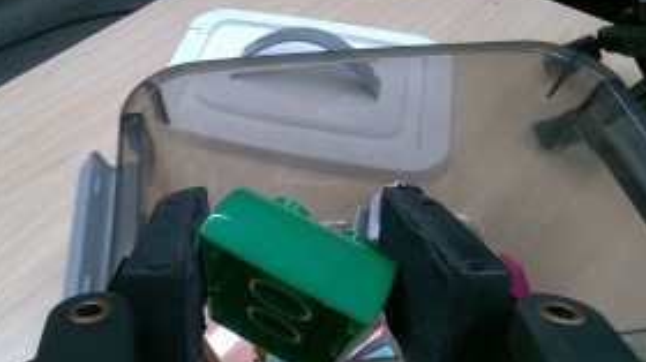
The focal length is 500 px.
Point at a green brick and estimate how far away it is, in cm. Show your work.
Position in the image: (296, 293)
Opposite edges: (202, 235), (369, 328)
Size in pixels = √((369 − 202)² + (328 − 235)²) = 191 px
Actual size ≈ 3.3 cm
Depth = focal length × actual size ÷ size in pixels = 500 × 3.3 ÷ 191 = 8.6 cm
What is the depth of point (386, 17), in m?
0.490
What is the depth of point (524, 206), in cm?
32.5
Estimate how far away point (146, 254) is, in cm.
8.0
